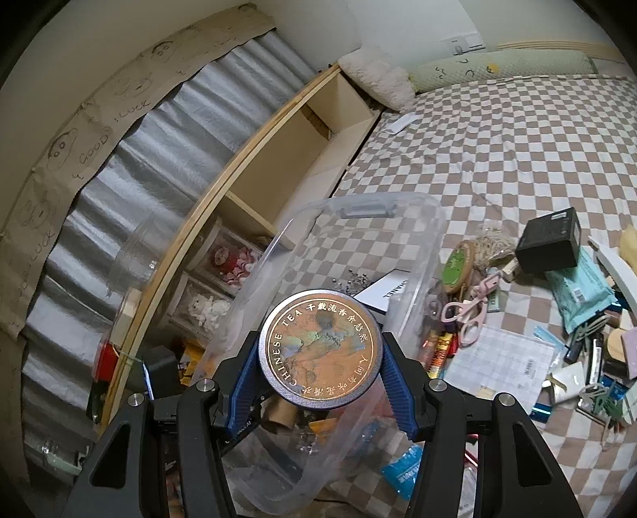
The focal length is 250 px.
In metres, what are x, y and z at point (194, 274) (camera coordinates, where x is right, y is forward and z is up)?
(-0.337, 0.612, -0.039)

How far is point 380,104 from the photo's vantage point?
3.012 feet

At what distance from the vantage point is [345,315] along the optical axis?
110 millimetres

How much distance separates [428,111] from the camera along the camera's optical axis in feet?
2.41

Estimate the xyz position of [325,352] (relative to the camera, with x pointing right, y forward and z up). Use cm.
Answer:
(0.3, 10.1, -4.0)

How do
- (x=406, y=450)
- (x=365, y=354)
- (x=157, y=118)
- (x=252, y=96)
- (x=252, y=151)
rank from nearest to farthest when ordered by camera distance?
(x=365, y=354), (x=406, y=450), (x=252, y=151), (x=157, y=118), (x=252, y=96)

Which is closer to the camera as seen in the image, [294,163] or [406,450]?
[406,450]

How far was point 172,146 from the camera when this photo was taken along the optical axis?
0.70 m

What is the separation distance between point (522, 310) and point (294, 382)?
36.3 centimetres

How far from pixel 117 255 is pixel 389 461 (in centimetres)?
61.9

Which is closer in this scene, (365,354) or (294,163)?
(365,354)

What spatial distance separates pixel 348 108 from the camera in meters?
0.92

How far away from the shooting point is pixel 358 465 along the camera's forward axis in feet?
0.79

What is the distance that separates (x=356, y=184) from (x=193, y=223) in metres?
0.47

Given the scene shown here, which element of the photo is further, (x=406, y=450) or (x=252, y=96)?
(x=252, y=96)

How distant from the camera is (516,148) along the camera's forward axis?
0.41 meters

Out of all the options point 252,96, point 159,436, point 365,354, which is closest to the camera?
point 159,436

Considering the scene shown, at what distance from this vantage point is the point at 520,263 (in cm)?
27.6

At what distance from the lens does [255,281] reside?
377 mm

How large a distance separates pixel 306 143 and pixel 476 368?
1.03m

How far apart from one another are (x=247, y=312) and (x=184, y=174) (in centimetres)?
64.1

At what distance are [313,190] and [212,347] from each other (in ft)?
2.11

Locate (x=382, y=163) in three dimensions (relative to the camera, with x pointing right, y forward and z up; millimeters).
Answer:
(194, 704, 293)
